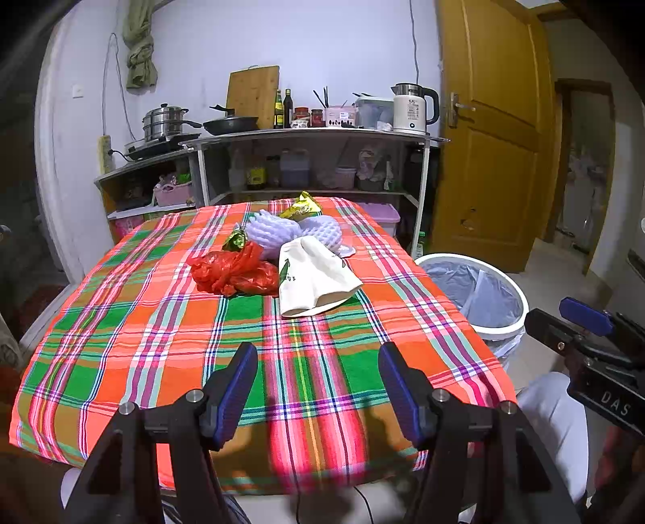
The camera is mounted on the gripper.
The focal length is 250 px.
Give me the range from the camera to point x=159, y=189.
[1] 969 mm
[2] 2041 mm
[1]
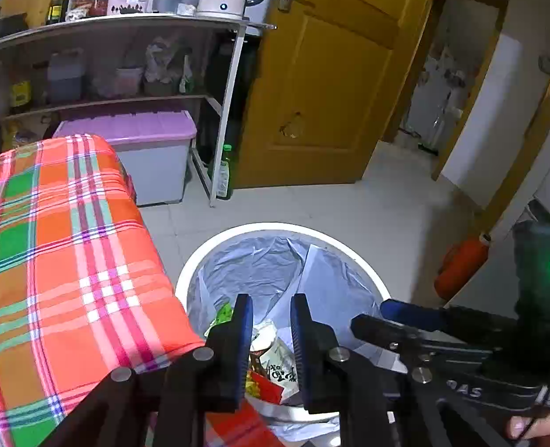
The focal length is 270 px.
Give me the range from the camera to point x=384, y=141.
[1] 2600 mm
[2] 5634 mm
[1]
